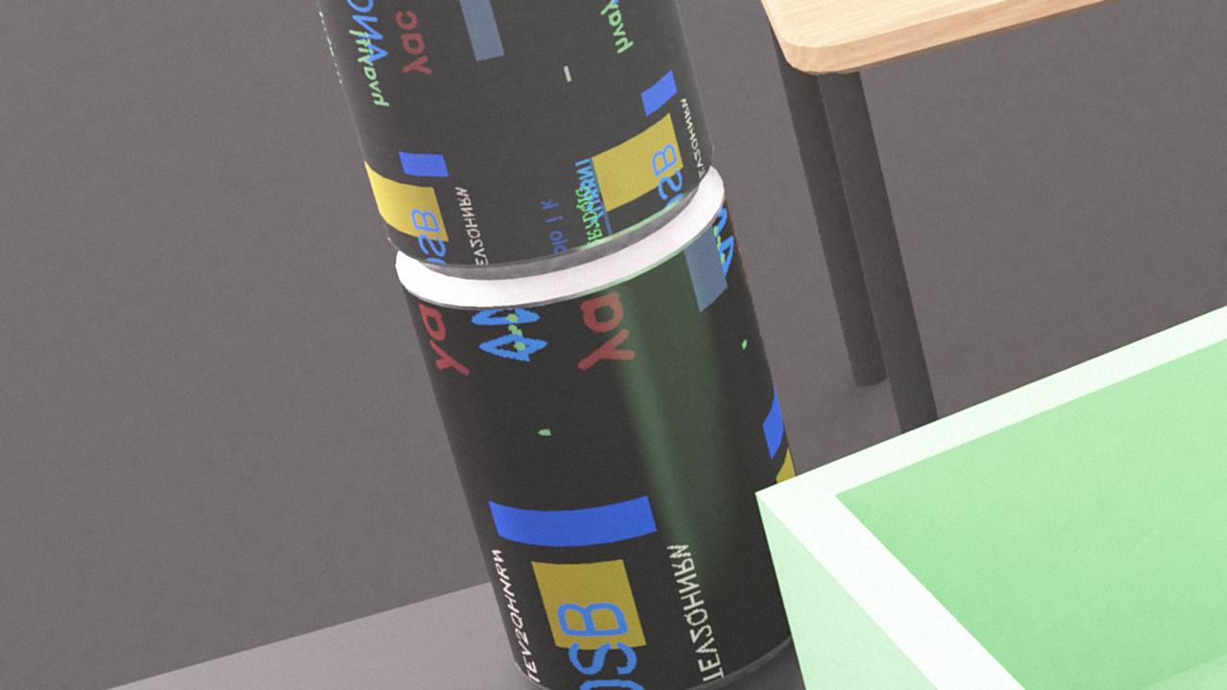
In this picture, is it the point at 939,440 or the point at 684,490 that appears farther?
the point at 684,490

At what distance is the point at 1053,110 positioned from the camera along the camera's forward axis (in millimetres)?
3239

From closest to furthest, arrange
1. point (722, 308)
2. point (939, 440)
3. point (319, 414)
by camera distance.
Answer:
point (939, 440) → point (722, 308) → point (319, 414)

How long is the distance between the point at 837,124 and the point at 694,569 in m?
1.589

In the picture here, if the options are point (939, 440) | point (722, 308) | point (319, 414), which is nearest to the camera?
point (939, 440)

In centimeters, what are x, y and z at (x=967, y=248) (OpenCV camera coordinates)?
(30.7, -8.3, 302.9)

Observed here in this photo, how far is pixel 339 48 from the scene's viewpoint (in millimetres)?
733

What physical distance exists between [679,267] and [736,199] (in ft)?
8.186

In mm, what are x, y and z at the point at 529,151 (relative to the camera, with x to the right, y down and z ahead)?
(-17, -40, 722)

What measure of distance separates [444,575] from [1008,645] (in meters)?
2.034

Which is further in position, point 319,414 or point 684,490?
point 319,414

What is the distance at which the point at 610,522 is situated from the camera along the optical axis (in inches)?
29.91

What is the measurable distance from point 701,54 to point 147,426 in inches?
30.51

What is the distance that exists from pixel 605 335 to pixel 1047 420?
97 millimetres

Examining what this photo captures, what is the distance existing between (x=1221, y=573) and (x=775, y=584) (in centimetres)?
10.3

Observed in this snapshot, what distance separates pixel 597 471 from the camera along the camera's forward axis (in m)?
0.754

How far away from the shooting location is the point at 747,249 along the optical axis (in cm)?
313.4

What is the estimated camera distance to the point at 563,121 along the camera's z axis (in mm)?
721

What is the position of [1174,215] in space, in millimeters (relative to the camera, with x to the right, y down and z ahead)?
(479, -111, 2990)

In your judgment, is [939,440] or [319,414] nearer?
[939,440]

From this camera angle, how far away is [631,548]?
763 millimetres

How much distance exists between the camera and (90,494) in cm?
301.9

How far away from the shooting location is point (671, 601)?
76.9 centimetres
